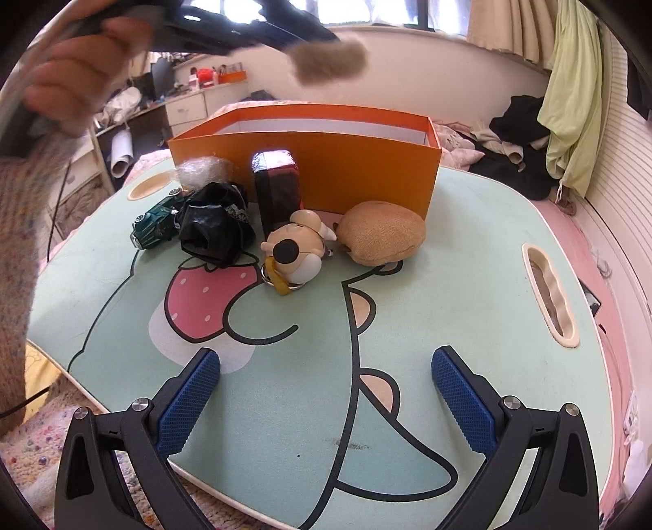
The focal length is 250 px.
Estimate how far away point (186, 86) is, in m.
1.166
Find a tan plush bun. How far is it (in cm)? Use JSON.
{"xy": [382, 239], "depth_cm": 13.6}
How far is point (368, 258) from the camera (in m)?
0.139
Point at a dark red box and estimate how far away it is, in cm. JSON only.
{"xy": [277, 183], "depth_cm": 13.3}
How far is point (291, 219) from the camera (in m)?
0.142
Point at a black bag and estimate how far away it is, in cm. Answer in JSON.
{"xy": [215, 228], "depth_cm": 13.4}
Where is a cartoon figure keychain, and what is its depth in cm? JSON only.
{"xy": [296, 253], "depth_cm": 12.6}
